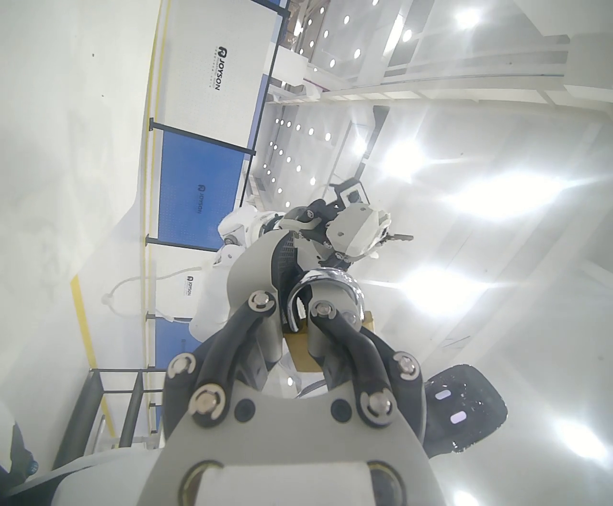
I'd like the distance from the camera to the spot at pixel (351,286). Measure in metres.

The estimated depth of the spot at pixel (351,286) from the camera is 0.11m.

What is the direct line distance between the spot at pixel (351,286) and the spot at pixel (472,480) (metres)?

A string stretched from the spot at pixel (351,286) to the spot at pixel (472,480) would measure 6.11m.

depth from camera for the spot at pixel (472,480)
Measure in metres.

The spot at pixel (472,480) appears at a camera distance of 3.58m.

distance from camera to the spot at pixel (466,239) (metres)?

The camera is separated from the spot at pixel (466,239) by 3.69m.

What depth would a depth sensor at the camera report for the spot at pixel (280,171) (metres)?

From the viewpoint of this photo, the spot at pixel (280,171) is 7.07m away.

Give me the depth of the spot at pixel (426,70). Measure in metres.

The spot at pixel (426,70) appears at a camera distance of 3.52m.

